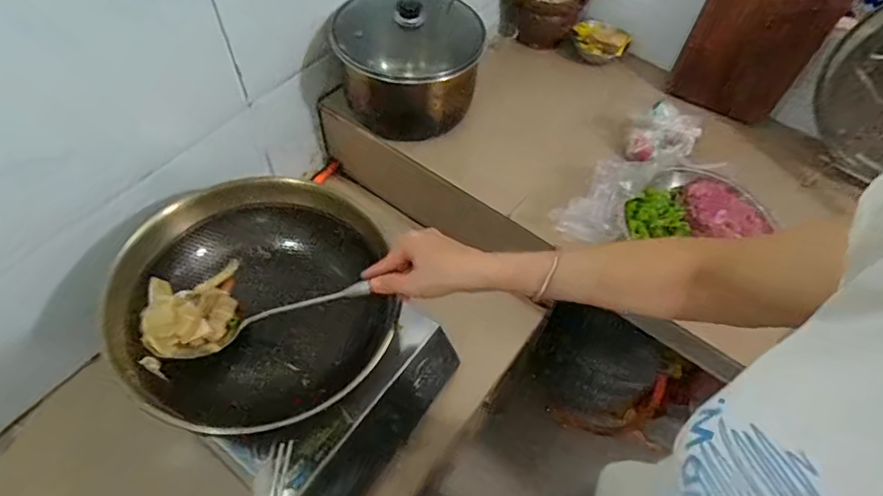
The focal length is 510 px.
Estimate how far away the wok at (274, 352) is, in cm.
61.9
